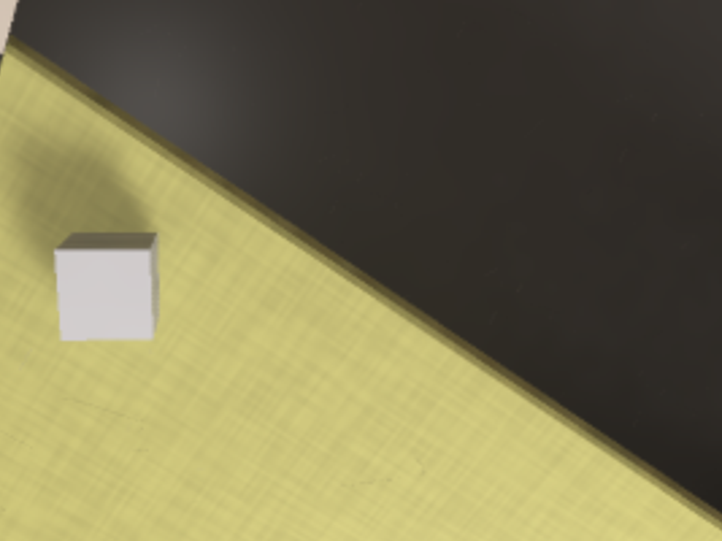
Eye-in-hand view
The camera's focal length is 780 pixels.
Please report the distance between the lens and the cube near <109, 285>. I need it in cm. Just the number.

19.3

Q: distance between the cube near <109, 285> and point <355, 328>, in cm? Just the number.

7.5

Report the depth value at point <355, 328>. I need it in cm. Just the number.

23.2

Range to point <404, 120>, in cm? Just the number.

88.4

